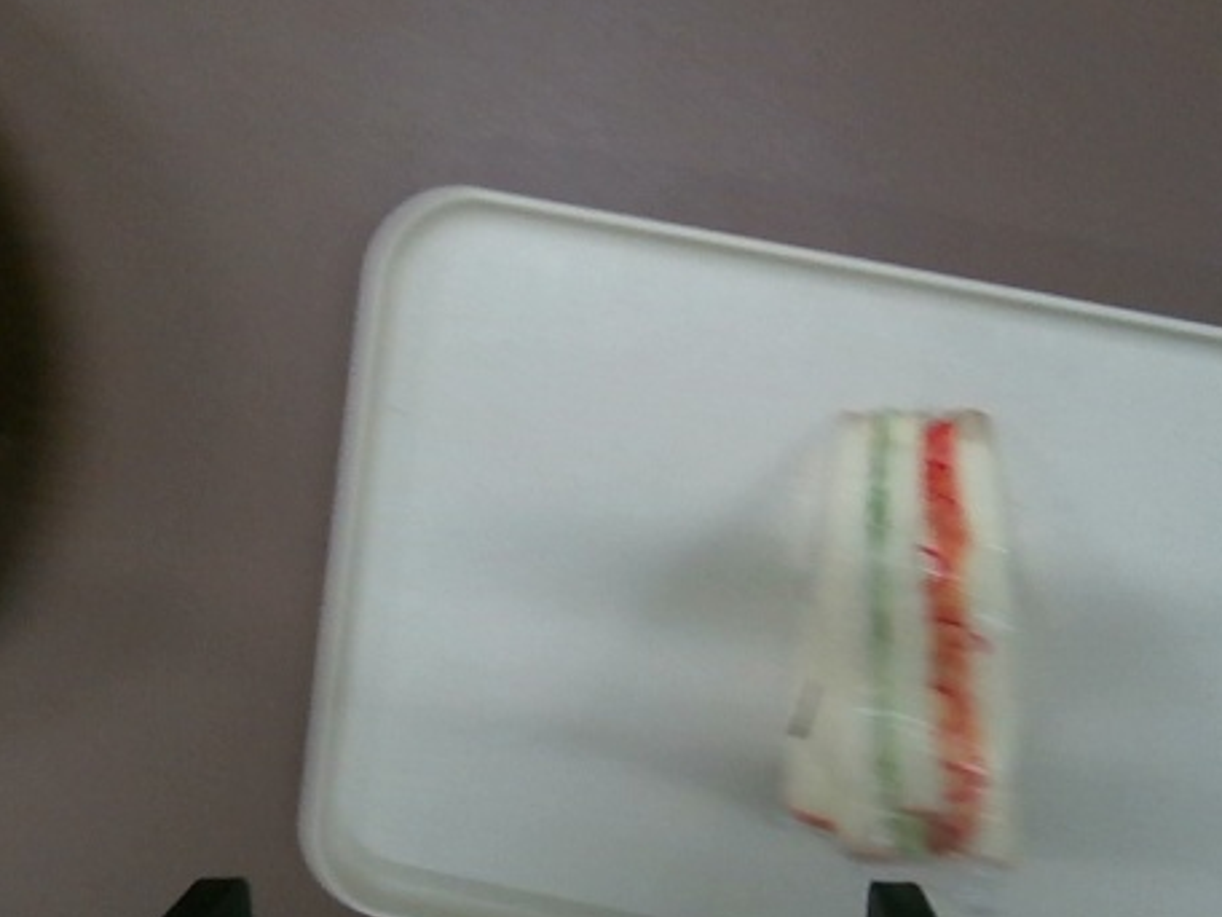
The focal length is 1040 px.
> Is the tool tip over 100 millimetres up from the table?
Yep
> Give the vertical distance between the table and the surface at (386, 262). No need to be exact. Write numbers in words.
Zero millimetres
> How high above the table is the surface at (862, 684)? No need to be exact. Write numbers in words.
Sixty-five millimetres
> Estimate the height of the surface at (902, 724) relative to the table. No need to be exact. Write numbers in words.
Seventy-three millimetres
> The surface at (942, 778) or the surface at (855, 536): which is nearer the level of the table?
The surface at (855, 536)
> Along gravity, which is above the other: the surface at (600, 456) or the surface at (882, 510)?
The surface at (882, 510)
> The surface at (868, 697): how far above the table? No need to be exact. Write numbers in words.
Sixty-eight millimetres
